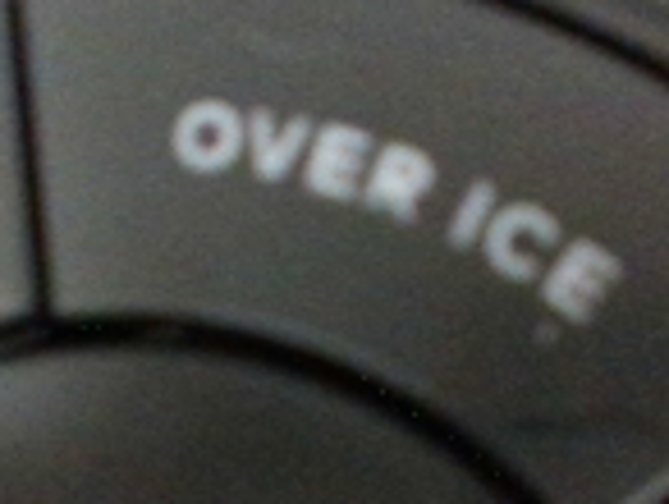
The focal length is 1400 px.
Seen from the camera, the spot at column 300, row 373 lies at a depth of 46 mm.
Seen from the camera, the spot at column 332, row 405 lies at a depth of 46 mm.
Seen from the camera, the spot at column 194, row 217 lies at a depth of 48 mm.
Seen from the camera, the spot at column 61, row 153 lies at a depth of 49 mm.
Seen from the camera, the spot at column 258, row 80 lies at a depth of 48 mm.
Seen from the camera, the spot at column 336, row 116 lies at a depth of 47 mm.
The distance between the lens and the spot at column 272, row 231 is 47 mm.
